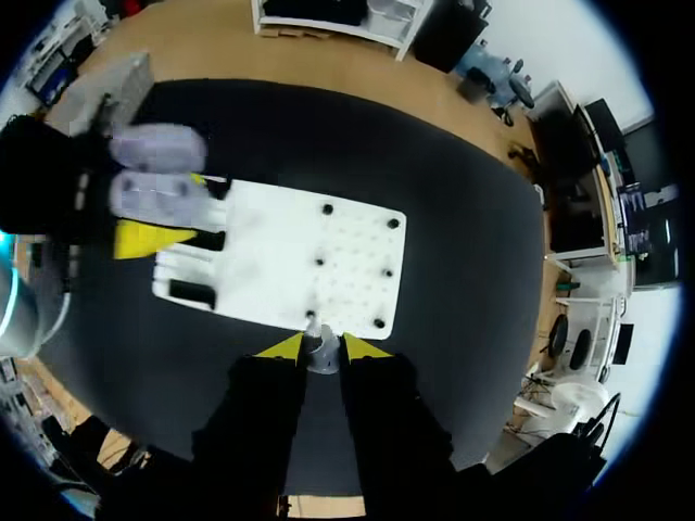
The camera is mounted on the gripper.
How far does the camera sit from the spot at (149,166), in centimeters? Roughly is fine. 7cm
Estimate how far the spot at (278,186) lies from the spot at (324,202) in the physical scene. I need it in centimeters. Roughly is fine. 6cm
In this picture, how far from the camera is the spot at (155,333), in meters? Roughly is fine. 0.22m
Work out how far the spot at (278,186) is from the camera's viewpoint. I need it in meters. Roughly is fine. 0.26m
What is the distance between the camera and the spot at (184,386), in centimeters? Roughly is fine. 22cm
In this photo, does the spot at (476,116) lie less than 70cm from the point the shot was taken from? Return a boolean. False
